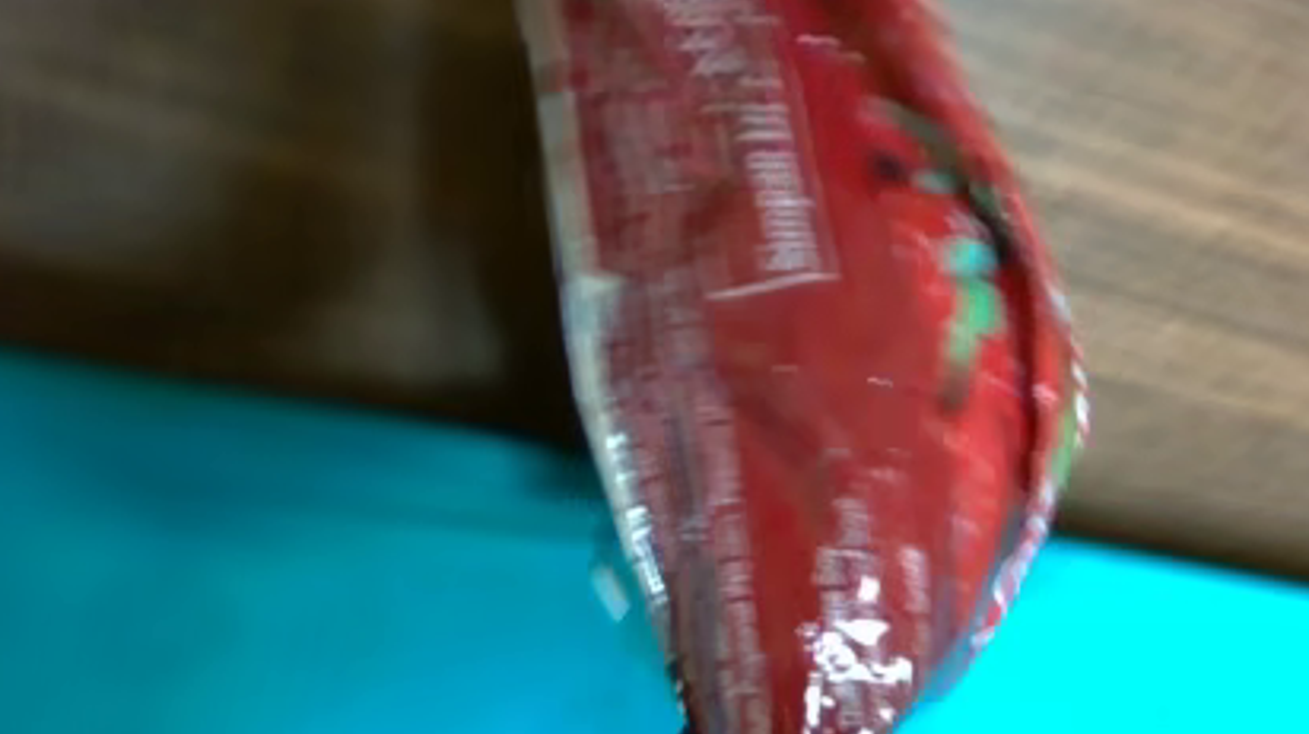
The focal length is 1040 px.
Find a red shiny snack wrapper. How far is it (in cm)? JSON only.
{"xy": [818, 312], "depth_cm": 7.4}
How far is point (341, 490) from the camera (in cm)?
9.7
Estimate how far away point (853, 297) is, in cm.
7.4
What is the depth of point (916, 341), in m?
0.075
